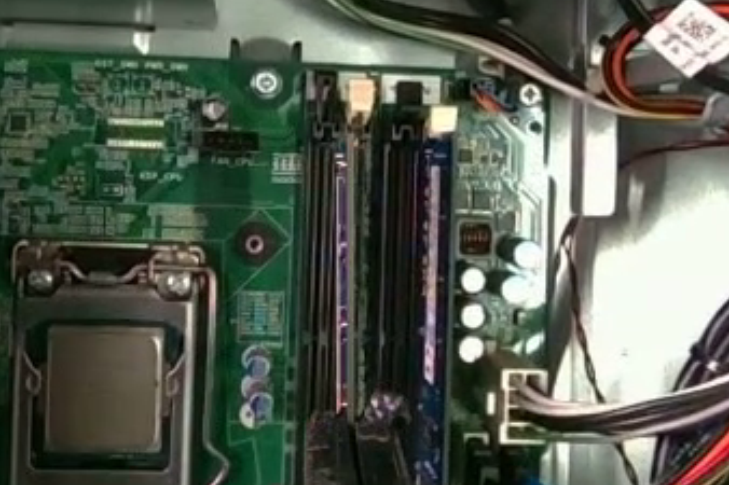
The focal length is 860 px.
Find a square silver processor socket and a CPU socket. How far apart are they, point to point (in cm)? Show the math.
Square silver processor socket: pixel (102, 373), depth ≈ 21.9 cm
CPU socket: pixel (113, 317), depth ≈ 22.1 cm
Difference across the image ≈ 1.4 cm
Depth difference = 22.1 - 21.9 = 0.2 cm
Distance = sqrt(difference across the image^2 + depth difference^2) = sqrt(1.4^2 + 0.2^2) = 1.4 cm
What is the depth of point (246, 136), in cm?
22.8
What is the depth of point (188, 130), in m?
0.229
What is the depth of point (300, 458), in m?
0.227
